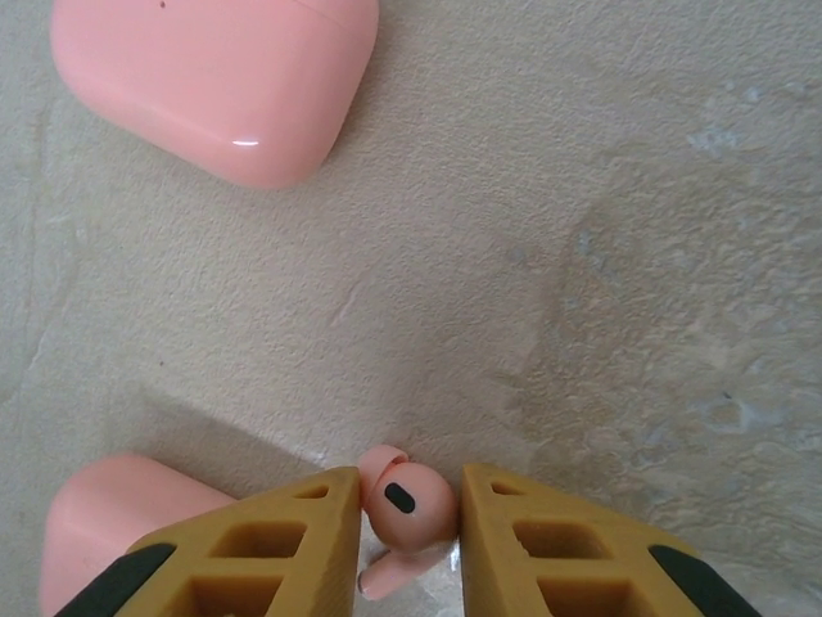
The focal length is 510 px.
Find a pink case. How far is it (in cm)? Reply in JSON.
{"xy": [240, 86], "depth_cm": 8.1}
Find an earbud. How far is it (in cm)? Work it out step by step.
Position in the image: (409, 501)
Edges: (370, 522), (456, 522)
Apparent size = 456 - 370 = 86 px
Real size ≈ 1.5 cm
Distance = focal length · real size / apparent size = 510 · 1.5 / 86 = 8.9 cm
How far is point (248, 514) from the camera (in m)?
0.072
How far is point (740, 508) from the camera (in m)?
0.082
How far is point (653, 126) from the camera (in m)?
0.081
